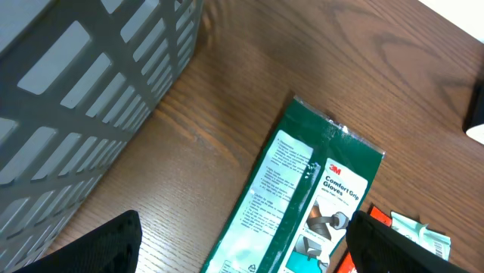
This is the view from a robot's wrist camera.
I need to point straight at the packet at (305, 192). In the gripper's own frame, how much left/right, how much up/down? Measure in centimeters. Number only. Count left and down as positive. -7.1, 11.0
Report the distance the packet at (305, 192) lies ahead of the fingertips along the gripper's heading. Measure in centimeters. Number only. 15.6
